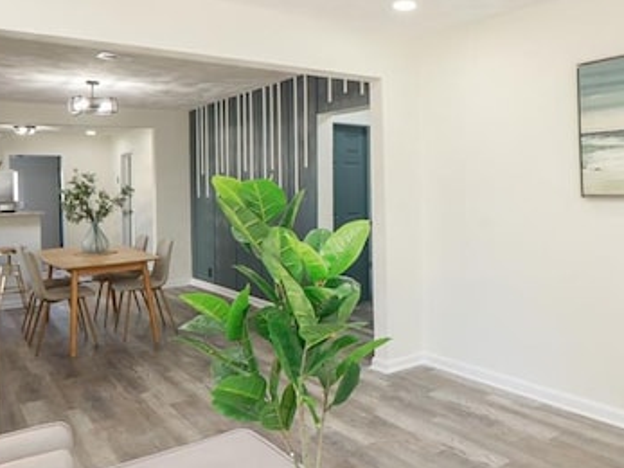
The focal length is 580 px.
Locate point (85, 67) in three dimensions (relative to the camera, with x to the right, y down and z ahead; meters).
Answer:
(-2.01, -1.51, 5.43)

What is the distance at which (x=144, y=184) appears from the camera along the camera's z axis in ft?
29.8

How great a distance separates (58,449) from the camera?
7.20ft

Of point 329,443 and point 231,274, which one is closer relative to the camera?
point 329,443

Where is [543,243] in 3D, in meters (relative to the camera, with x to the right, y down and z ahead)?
(1.49, 0.06, 3.60)

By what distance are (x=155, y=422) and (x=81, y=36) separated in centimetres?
224

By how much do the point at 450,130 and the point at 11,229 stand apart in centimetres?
623

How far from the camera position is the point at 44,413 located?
3984 mm

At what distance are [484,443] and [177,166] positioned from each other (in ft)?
20.9

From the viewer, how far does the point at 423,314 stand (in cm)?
462

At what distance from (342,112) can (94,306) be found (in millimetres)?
4049

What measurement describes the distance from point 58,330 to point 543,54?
5302mm

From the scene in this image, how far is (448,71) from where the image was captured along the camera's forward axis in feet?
13.7

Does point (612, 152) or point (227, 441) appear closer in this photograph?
point (227, 441)

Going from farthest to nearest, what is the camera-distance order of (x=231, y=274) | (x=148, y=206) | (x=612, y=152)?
(x=148, y=206), (x=231, y=274), (x=612, y=152)

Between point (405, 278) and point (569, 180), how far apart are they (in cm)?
154

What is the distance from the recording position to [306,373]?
4.48 feet

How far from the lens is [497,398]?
148 inches

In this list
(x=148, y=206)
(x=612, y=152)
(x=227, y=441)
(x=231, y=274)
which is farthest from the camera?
(x=148, y=206)

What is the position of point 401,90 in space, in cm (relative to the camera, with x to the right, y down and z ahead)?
(70, -111, 441)

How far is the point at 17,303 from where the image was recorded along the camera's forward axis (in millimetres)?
8014

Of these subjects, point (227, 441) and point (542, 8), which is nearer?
point (227, 441)

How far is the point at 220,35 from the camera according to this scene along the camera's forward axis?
356cm
